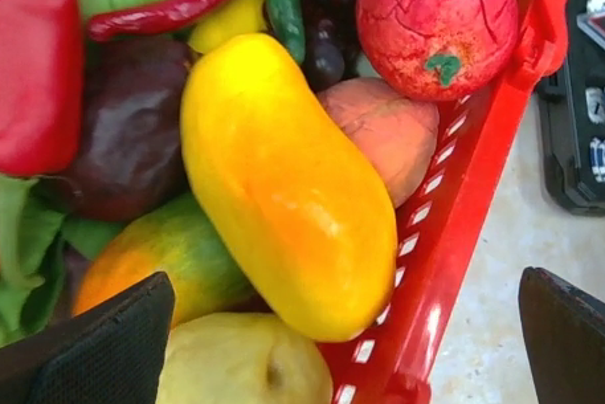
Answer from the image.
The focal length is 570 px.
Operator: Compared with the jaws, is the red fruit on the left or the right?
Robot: Right.
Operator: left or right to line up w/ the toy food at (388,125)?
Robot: Right.
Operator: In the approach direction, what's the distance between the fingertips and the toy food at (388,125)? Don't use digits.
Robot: Four inches.
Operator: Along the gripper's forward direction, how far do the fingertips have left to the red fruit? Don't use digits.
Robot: Four inches.
